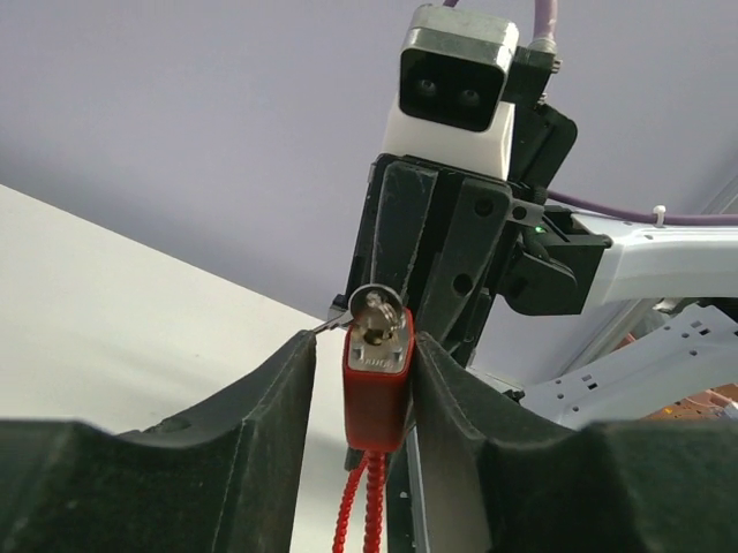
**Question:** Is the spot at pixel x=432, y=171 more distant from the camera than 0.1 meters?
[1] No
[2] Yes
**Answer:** 2

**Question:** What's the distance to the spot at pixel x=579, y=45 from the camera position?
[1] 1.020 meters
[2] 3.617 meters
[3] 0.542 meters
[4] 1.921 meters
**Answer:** 3

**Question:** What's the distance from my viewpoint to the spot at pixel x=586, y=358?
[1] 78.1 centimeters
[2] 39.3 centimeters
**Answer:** 1

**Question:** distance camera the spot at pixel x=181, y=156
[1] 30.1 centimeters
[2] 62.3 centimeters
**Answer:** 2

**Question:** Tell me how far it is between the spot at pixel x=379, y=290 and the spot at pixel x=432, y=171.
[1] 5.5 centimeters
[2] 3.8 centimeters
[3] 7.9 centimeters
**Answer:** 3

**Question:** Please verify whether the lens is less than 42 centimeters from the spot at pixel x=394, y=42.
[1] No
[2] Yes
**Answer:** 1

